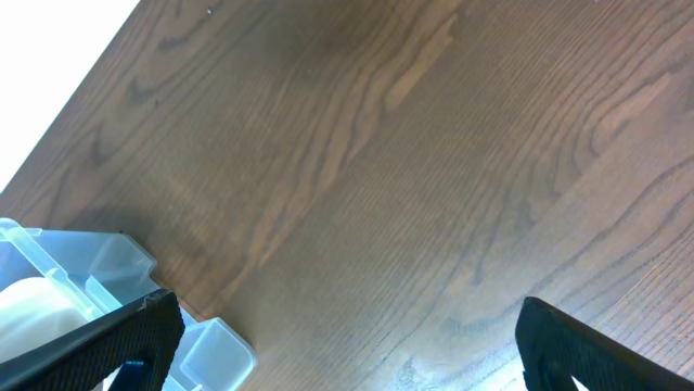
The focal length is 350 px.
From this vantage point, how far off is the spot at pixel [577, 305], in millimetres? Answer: 324 millimetres
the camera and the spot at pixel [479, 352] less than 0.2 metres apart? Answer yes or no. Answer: No
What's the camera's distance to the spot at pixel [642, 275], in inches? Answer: 12.4 inches
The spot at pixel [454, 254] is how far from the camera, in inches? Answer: 13.8 inches
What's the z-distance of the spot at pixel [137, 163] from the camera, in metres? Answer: 0.440 metres
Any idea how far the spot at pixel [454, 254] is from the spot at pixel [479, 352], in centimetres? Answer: 9.7 centimetres
